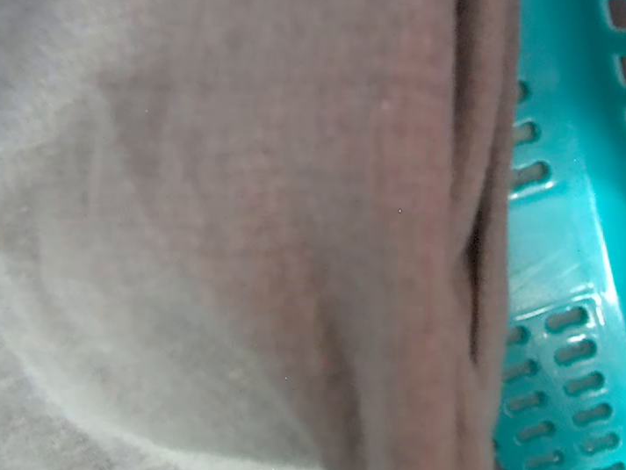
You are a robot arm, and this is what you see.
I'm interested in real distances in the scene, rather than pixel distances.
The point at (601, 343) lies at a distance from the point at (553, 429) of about 2.6 centimetres.
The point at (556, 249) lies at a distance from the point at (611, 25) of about 5.0 centimetres.
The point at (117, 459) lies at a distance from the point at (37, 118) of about 6.2 centimetres.
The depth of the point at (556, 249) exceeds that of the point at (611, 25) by 2.9 centimetres.
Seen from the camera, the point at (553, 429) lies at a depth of 14.9 centimetres.
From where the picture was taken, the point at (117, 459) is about 12.3 centimetres away.
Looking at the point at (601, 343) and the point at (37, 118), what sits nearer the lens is the point at (37, 118).
